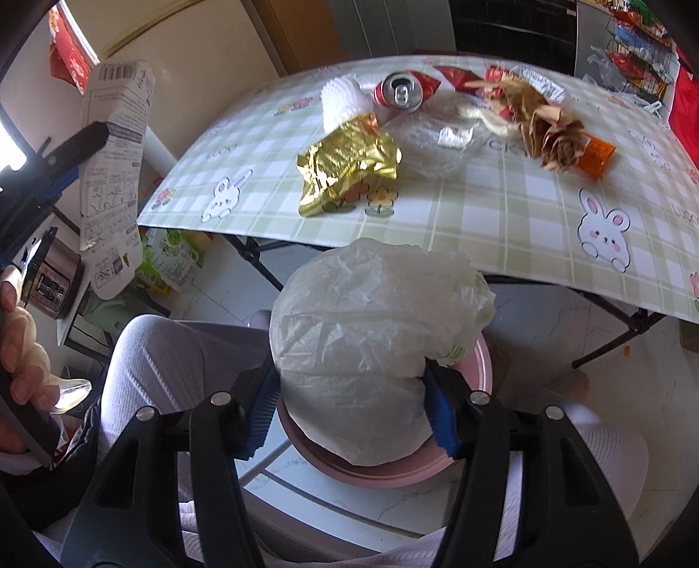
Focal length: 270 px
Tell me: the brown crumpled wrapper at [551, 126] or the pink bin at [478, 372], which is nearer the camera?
the brown crumpled wrapper
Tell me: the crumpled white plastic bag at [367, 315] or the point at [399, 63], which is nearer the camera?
the crumpled white plastic bag at [367, 315]
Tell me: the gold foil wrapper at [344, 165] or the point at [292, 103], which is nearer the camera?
the gold foil wrapper at [344, 165]
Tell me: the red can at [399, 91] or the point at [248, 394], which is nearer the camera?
the point at [248, 394]
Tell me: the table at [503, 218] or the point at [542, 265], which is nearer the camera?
the point at [542, 265]
